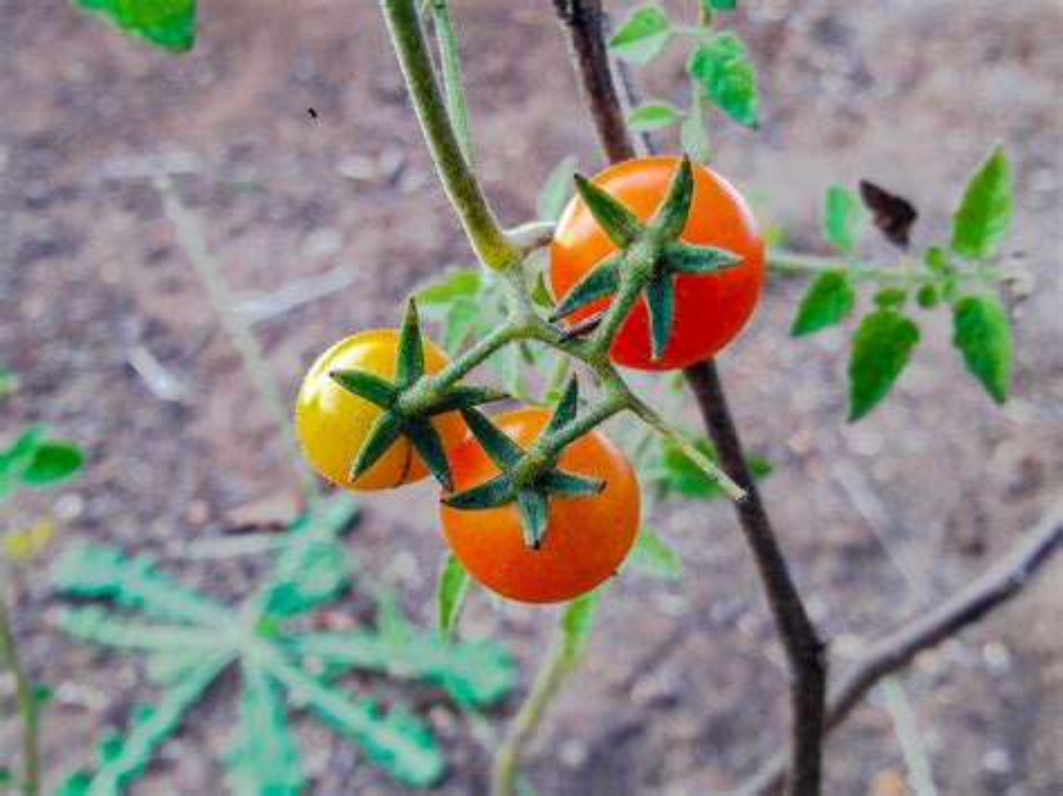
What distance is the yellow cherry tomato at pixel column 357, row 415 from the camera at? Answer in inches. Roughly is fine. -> 8 in.
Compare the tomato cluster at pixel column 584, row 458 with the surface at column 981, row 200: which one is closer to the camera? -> The tomato cluster at pixel column 584, row 458.
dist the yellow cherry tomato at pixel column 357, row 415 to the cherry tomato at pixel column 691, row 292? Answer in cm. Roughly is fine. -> 4 cm.
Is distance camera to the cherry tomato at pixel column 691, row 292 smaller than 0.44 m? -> Yes.
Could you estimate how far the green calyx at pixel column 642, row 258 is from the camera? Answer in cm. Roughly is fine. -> 20 cm.
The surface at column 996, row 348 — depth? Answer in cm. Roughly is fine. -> 29 cm.
